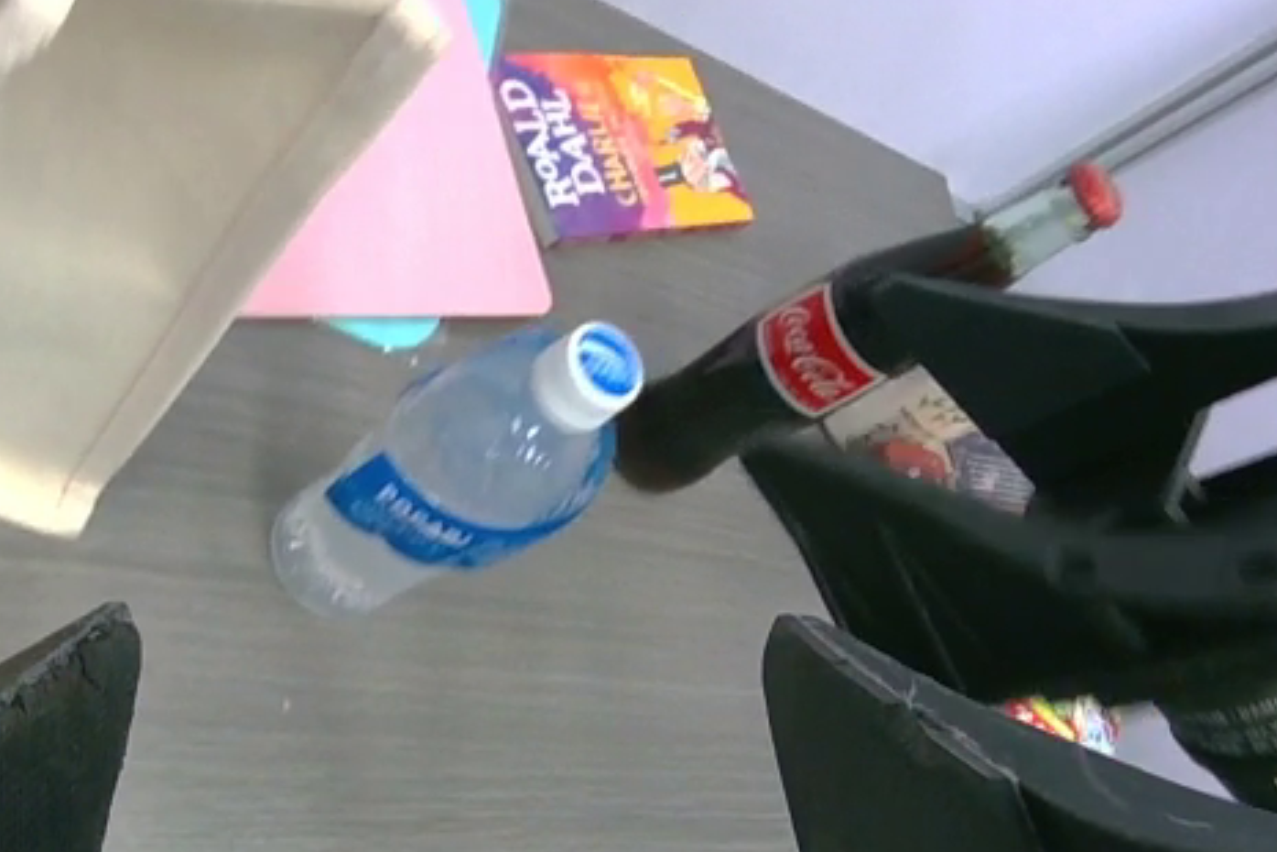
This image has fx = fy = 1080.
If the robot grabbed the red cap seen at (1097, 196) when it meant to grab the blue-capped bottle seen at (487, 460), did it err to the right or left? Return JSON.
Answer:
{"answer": "right"}
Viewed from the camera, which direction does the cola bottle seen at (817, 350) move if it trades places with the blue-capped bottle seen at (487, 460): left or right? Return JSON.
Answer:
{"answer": "left"}
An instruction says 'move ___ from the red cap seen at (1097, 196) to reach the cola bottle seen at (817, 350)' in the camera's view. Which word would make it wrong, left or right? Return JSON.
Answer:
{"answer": "right"}
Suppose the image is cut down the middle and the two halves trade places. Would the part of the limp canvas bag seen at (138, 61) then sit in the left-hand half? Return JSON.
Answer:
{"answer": "no"}
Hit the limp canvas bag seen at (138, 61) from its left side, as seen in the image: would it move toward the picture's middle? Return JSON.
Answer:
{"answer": "yes"}
